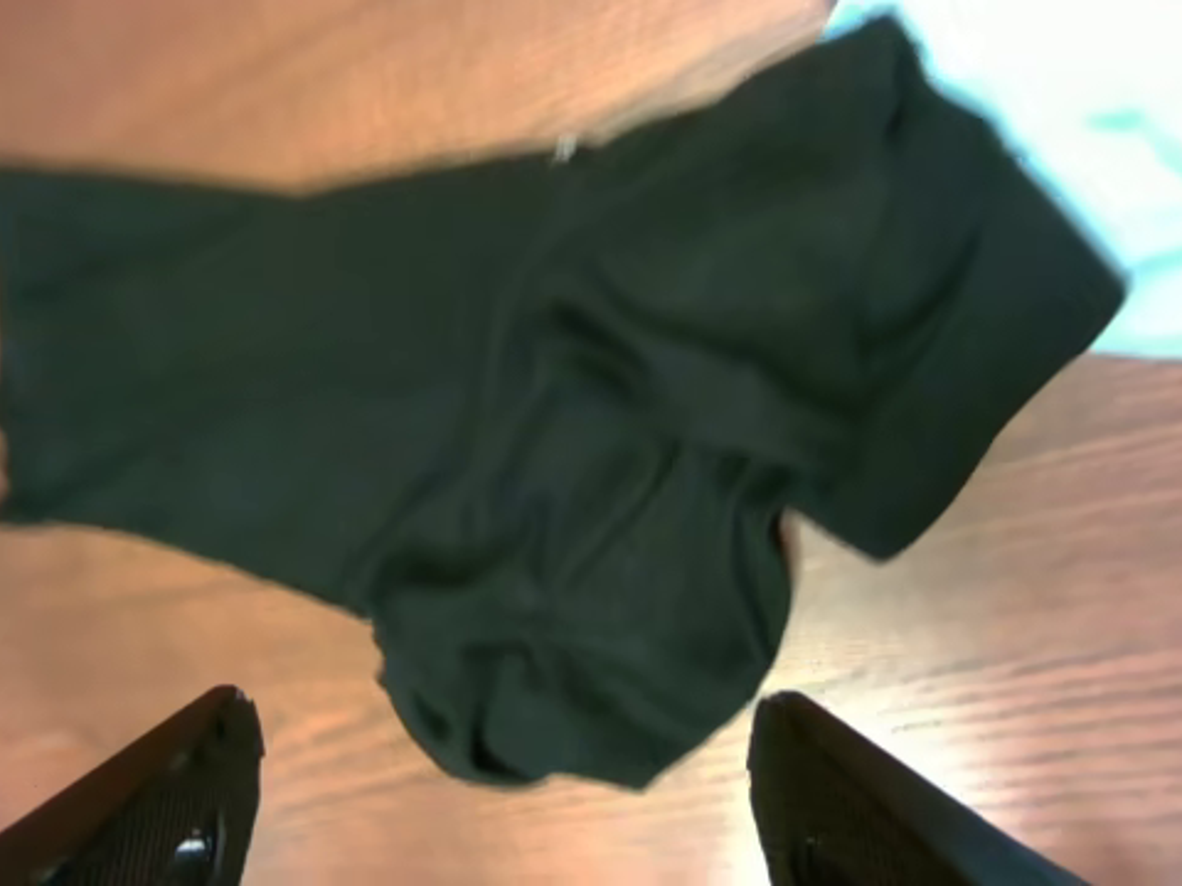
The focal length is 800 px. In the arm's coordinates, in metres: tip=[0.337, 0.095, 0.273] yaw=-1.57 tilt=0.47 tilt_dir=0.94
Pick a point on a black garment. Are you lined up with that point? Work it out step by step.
Black garment: pixel (469, 392)
Where the gripper would land: (743, 429)
Gap right in the picture ≈ -0.138 m
Gap up in the picture ≈ 0.008 m
Picture right, in the arm's axes = (cos(yaw), sin(yaw)) = (cos(-1.57), sin(-1.57)) = (0.001, -1.000)
Picture up, in the arm's axes = (-sin(yaw), cos(yaw)) = (1.000, 0.001)
Move = gap right × picture right + gap up × picture up = -0.138 × (0.001, -1.000) + 0.008 × (1.000, 0.001) = (0.008, 0.138) m
Goal = tip + move = (0.337, 0.095) + (0.008, 0.138) = (0.345, 0.233) m
Length of the move = √(0.008² + 0.138²) = 0.138 m
Lined up (within 0.02 m)? 0.138 ≥ 0.02, so no
